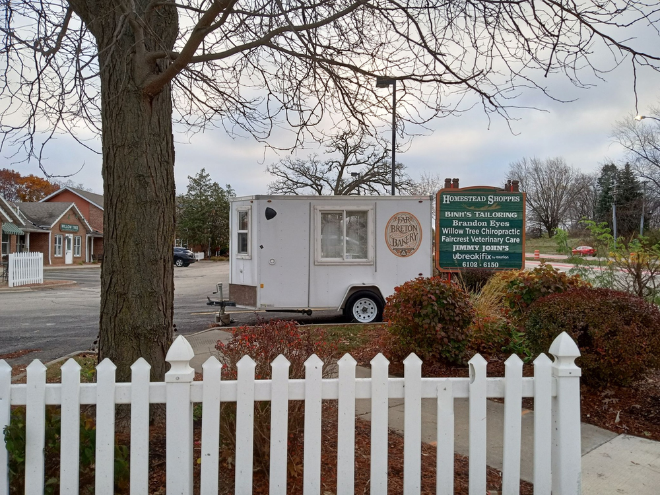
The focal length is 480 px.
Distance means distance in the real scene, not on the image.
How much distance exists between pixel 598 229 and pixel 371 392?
7.21 metres

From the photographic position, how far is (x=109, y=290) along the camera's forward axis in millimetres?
3557

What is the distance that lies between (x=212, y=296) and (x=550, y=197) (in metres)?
62.5

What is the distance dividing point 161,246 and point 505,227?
34.2ft

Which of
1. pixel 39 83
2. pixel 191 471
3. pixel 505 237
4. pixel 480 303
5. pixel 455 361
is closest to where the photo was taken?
pixel 191 471

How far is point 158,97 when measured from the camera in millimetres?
3711

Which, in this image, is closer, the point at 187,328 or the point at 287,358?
the point at 287,358

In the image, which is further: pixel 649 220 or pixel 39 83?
pixel 649 220

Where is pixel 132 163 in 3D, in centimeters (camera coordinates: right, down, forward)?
(-145, -62, 353)

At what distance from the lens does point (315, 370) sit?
2486mm

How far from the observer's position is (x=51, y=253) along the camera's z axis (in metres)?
36.9

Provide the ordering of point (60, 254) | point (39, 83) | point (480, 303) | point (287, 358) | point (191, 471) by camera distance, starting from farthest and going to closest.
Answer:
point (60, 254), point (480, 303), point (39, 83), point (287, 358), point (191, 471)

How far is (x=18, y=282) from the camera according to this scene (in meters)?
19.6

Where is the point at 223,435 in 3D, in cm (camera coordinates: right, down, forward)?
(-65, 115, 293)

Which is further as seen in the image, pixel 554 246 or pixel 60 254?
pixel 554 246

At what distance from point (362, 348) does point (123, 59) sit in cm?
490

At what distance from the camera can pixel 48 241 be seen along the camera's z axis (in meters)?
36.6

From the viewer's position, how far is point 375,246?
32.5 feet

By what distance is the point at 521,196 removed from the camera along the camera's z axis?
12.3 metres

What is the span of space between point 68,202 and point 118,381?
40.8 metres

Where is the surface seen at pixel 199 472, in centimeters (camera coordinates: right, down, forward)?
(-83, 143, 303)

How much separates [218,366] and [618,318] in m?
3.86

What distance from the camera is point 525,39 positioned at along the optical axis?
165 inches
